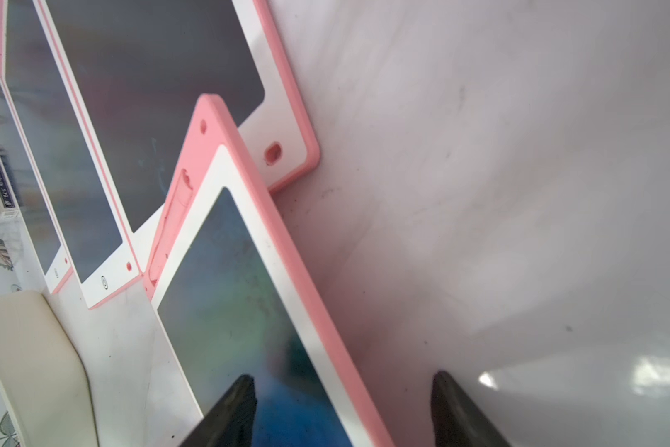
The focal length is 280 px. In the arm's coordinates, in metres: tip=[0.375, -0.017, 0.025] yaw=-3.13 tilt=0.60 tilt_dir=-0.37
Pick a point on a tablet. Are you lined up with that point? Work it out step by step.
Tablet: at (140, 59)
Going straight down, the gripper lands at: (367, 367)
Gap right in the image ≈ -0.136 m
Gap up in the image ≈ 0.120 m
Image right, in the arm's axes = (cos(yaw), sin(yaw)) = (cos(-3.13), sin(-3.13)) = (-1.000, -0.012)
Image up, in the arm's axes = (-sin(yaw), cos(yaw)) = (0.012, -1.000)
Move = gap right × image right + gap up × image up = -0.136 × (-1.000, -0.012) + 0.120 × (0.012, -1.000) = (0.137, -0.118) m
Goal = tip + move = (0.375, -0.017) + (0.137, -0.118) = (0.512, -0.135) m
Length of the move = √(0.137² + (-0.118)²) = 0.181 m
Lined up (within 0.02 m)? 0.181 ≥ 0.02, so no
